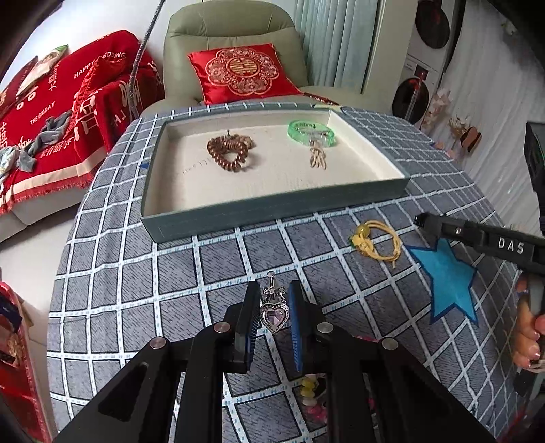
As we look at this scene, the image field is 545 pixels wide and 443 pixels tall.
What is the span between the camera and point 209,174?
0.23 m

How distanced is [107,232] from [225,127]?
0.23 m

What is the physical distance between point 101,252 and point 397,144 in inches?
20.30

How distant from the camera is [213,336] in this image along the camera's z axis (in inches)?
2.71

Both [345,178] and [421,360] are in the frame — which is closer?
[421,360]

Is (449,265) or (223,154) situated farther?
(223,154)

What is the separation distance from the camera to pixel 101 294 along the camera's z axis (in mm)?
133

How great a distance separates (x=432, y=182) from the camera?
0.929 ft

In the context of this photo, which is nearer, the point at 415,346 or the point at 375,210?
the point at 415,346

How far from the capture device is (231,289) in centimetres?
15.2

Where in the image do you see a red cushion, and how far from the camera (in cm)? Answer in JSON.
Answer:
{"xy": [242, 73], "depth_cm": 66.5}

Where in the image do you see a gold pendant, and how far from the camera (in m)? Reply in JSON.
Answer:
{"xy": [317, 158], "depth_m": 0.262}

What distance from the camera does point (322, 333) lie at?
0.07 meters

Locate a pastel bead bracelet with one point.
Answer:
(308, 388)

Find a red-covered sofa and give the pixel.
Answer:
(68, 112)

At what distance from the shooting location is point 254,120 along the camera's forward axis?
0.31 meters

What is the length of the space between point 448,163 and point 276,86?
69.9 centimetres

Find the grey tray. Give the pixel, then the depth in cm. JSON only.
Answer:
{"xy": [273, 206], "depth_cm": 17.8}

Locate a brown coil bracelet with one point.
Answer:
[228, 153]

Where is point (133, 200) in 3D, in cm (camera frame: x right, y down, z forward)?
(-16.4, -3.8, 20.2)

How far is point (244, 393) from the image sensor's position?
0.11 meters

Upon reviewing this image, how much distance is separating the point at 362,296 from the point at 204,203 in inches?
6.62

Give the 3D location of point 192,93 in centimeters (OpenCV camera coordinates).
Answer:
(-38.3, -64.6, 76.2)
